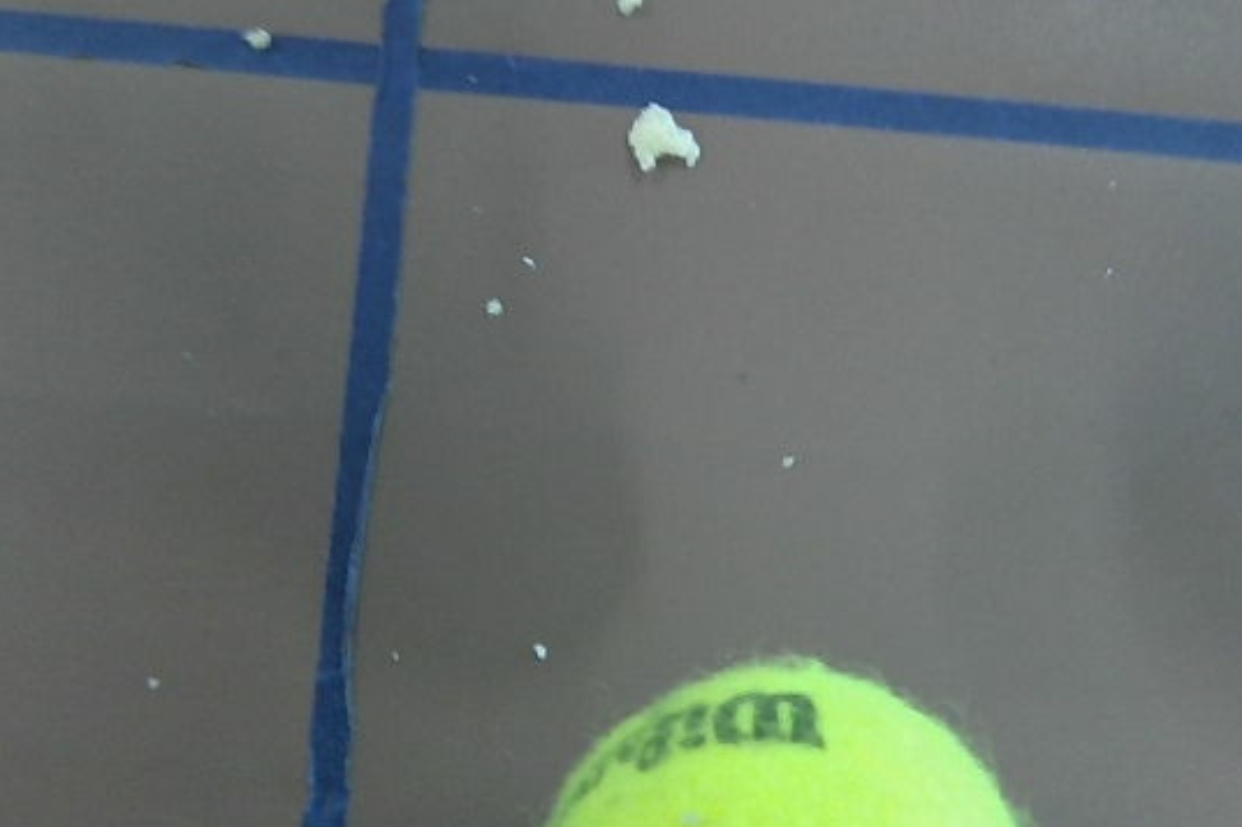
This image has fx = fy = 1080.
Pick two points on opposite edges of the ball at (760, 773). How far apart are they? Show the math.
True span ~ 5.8 cm
Endpoints: (571, 773), (990, 773)
Apparent span = 990 - 571 = 419 px
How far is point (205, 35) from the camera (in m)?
0.25
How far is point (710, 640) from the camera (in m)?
0.25
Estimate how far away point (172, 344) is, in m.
0.25
